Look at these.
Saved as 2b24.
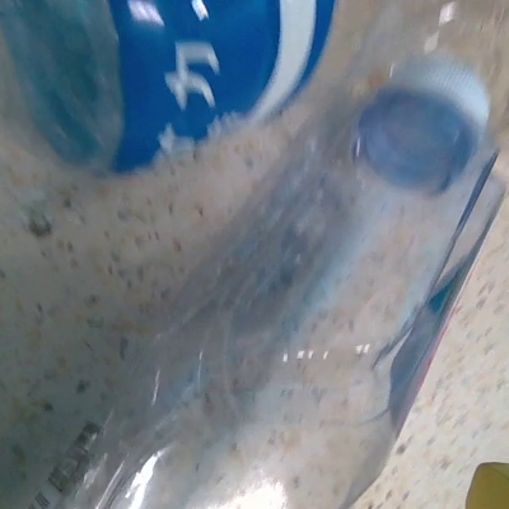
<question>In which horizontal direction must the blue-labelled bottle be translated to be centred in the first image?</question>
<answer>Right</answer>
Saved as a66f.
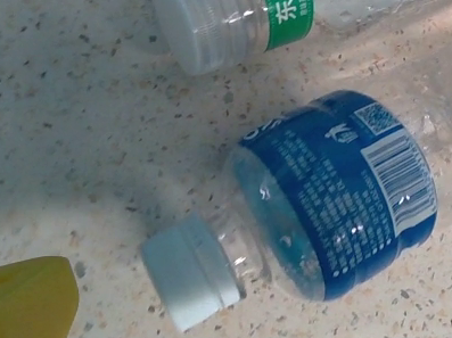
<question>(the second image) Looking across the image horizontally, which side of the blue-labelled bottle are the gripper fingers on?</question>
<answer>Left</answer>
